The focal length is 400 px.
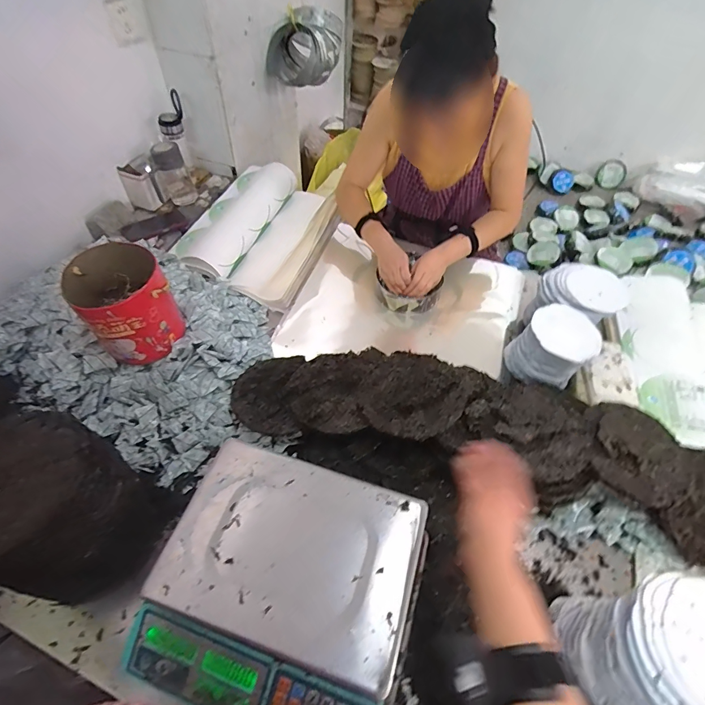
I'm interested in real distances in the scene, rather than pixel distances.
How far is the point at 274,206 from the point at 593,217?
78.06 inches

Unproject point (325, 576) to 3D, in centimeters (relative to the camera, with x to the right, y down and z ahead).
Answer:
(-3.5, 29.0, 52.2)

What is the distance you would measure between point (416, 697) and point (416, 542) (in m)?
0.232

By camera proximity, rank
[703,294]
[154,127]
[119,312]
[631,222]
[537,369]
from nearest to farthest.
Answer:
[119,312]
[537,369]
[154,127]
[703,294]
[631,222]

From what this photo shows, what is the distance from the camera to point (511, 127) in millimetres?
882

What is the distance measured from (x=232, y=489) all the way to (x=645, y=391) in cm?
83.2

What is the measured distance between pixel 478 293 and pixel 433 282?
0.862 ft

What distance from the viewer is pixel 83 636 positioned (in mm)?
603

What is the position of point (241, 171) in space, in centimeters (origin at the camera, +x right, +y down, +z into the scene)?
(-34.7, -56.7, 126.7)

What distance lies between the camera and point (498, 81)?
2.834ft

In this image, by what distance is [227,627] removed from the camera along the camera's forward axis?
0.490m

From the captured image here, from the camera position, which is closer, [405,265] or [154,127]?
[405,265]

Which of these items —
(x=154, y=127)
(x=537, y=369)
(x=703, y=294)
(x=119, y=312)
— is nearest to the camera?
(x=119, y=312)

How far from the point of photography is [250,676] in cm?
48.9

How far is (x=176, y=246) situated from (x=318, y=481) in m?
0.750

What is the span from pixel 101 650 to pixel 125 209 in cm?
101.5

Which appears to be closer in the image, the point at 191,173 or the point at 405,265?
the point at 405,265

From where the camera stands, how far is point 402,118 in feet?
2.667

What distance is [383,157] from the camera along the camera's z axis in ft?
3.413

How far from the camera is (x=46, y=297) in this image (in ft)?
2.887

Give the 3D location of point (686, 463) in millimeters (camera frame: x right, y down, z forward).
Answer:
(585, 194, 709)

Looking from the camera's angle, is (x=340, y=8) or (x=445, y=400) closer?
(x=445, y=400)

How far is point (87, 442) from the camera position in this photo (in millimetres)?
549
